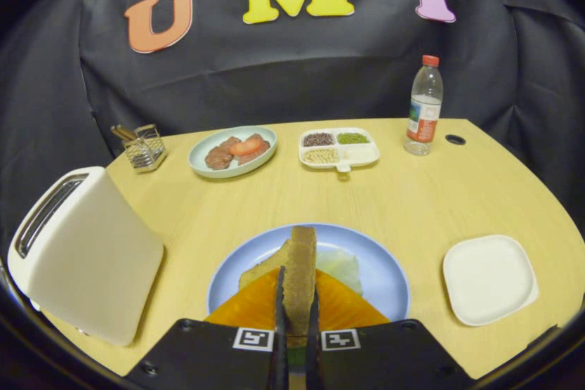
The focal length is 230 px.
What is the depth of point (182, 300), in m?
0.196
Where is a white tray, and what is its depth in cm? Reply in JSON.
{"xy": [357, 154], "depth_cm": 44.2}
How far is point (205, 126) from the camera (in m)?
0.739
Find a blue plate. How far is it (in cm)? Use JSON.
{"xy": [385, 283], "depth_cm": 19.7}
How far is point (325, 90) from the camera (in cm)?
69.3
